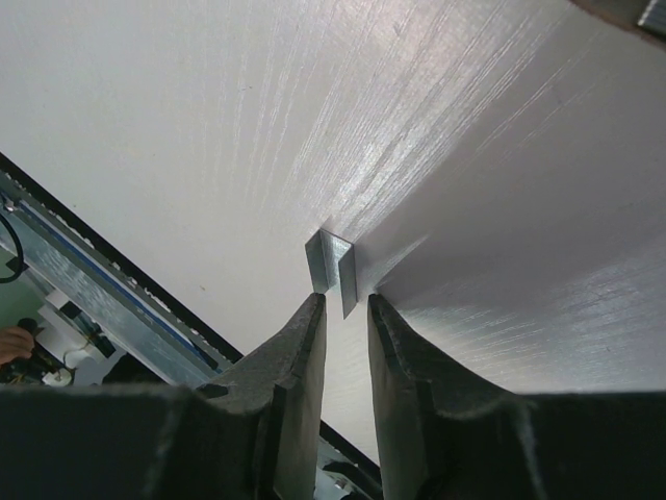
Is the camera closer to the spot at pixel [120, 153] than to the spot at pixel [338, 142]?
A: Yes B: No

B

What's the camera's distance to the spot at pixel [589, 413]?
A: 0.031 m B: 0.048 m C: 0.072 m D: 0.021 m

A

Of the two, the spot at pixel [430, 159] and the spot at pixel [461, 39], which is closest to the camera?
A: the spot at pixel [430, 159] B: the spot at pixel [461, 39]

B

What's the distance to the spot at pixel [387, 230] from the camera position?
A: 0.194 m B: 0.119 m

B

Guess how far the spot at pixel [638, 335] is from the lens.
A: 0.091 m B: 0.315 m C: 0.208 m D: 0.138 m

A

